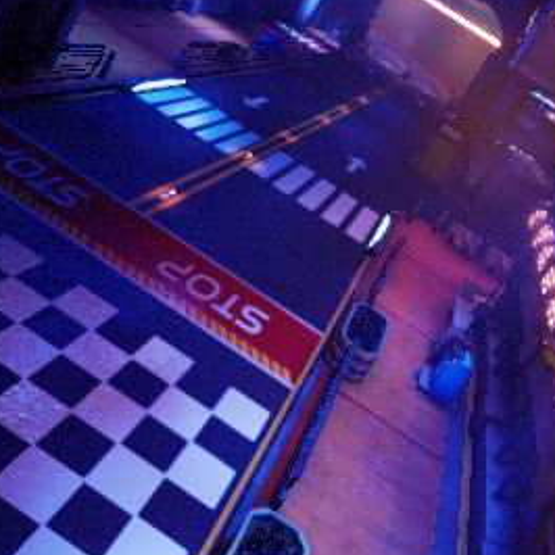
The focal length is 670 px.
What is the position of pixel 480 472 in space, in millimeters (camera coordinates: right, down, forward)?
(4447, 4056, 14865)

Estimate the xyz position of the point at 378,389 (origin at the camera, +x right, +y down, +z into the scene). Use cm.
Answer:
(249, 250, 1637)

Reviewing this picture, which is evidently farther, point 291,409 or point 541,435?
point 291,409

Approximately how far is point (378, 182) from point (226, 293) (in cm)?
1581

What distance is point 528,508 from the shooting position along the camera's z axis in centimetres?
1349

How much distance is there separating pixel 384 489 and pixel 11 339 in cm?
729

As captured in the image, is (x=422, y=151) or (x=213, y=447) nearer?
(x=213, y=447)

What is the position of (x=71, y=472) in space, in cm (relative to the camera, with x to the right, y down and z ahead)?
(-284, 266, 1108)

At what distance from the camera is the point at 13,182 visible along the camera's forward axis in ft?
53.2

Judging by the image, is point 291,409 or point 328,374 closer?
point 291,409

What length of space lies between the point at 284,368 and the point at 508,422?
5503mm

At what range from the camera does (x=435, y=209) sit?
3180cm

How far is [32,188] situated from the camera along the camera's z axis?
16388 mm

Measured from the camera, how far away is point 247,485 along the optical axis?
1246 centimetres

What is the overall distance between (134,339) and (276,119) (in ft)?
61.6

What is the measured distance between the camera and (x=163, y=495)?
37.8ft

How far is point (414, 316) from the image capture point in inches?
807

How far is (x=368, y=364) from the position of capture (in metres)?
15.8

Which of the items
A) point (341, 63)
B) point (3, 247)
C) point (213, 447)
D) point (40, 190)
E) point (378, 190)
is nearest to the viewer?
point (213, 447)

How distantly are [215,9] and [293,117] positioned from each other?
47.3 feet

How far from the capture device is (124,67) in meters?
25.4

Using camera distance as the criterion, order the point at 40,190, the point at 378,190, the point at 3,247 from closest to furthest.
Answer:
1. the point at 3,247
2. the point at 40,190
3. the point at 378,190

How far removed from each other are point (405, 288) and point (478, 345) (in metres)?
2.89
